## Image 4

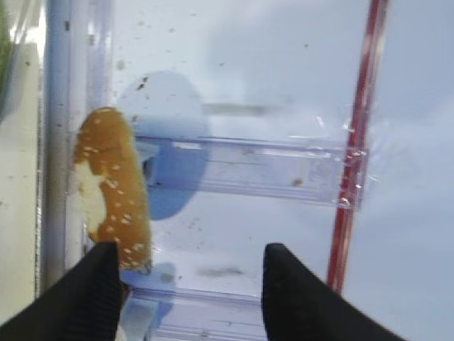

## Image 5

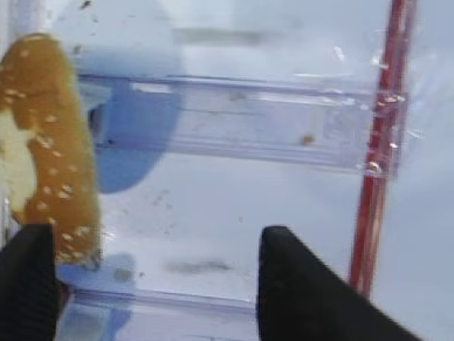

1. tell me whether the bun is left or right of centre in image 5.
left
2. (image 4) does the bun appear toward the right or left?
left
